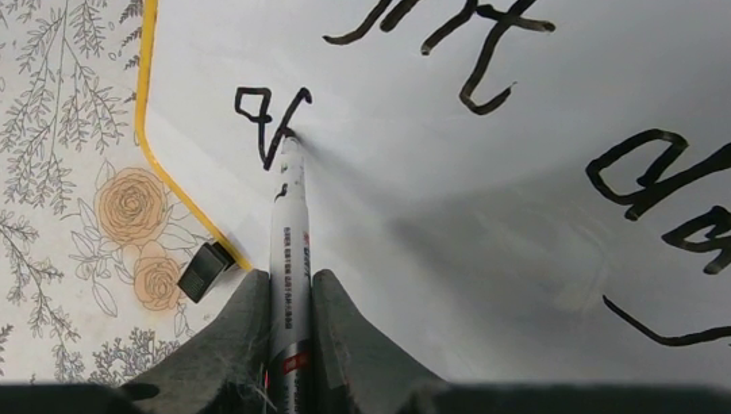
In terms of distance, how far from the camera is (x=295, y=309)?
4.99 inches

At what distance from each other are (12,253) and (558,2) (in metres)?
0.29

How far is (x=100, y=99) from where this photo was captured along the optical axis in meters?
0.29

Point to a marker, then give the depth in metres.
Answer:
(293,244), 0.142 metres

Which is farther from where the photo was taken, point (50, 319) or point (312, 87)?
point (50, 319)

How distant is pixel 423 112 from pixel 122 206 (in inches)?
7.65

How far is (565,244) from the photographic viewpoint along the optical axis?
0.14 meters

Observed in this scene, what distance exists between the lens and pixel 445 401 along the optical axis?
3.4cm

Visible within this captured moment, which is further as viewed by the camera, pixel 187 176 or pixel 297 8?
pixel 187 176

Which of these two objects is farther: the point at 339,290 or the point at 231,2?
the point at 231,2

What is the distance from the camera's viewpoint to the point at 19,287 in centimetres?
28.5

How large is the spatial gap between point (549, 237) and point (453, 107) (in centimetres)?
3.8

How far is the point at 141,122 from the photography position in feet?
0.81

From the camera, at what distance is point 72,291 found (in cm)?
28.2

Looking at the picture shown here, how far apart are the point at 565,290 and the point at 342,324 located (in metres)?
0.07

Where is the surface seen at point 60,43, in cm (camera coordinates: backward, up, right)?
(-29.6, 8.8, -16.4)

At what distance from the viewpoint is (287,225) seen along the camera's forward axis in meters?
0.15

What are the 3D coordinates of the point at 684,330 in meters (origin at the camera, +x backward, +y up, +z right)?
(-0.135, -0.027, 0.069)
